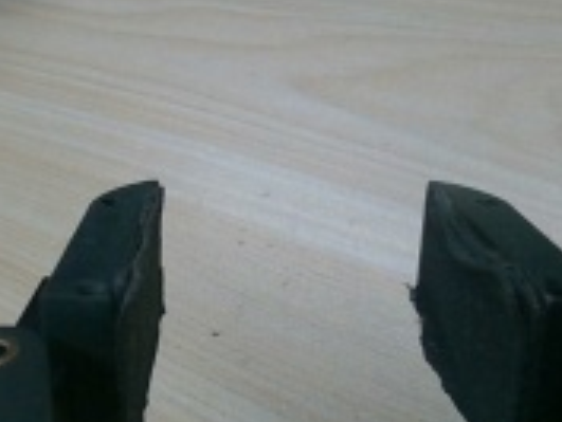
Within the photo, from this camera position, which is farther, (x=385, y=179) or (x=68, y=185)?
(x=68, y=185)

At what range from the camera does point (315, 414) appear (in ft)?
0.52

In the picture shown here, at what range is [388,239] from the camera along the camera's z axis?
0.18 m

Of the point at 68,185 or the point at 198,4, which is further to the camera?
the point at 198,4

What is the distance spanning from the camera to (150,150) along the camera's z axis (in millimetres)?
216

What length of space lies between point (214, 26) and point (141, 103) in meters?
0.04

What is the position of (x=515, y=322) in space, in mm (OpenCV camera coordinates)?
(24, 11, 73)

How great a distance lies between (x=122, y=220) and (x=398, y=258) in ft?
0.33

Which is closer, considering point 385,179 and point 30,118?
point 385,179

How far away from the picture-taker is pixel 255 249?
186mm

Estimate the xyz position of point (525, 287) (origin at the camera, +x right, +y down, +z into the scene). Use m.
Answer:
(0.025, 0.008, 0.073)

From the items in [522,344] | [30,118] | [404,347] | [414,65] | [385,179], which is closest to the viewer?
[522,344]

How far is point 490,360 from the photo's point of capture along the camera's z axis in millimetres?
80

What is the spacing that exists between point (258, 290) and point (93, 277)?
0.11m

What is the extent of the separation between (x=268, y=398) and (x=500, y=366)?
9.2 centimetres

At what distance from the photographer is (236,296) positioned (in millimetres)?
178

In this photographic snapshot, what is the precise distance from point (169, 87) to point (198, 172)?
42 mm

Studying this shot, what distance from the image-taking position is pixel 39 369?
65 millimetres

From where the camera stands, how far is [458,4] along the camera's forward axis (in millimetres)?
223

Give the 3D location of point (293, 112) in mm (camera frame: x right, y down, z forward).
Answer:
(4, -30, 211)

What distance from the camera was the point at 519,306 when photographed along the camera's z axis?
7.3 cm

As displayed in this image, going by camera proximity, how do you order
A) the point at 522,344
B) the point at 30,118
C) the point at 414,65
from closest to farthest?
1. the point at 522,344
2. the point at 414,65
3. the point at 30,118
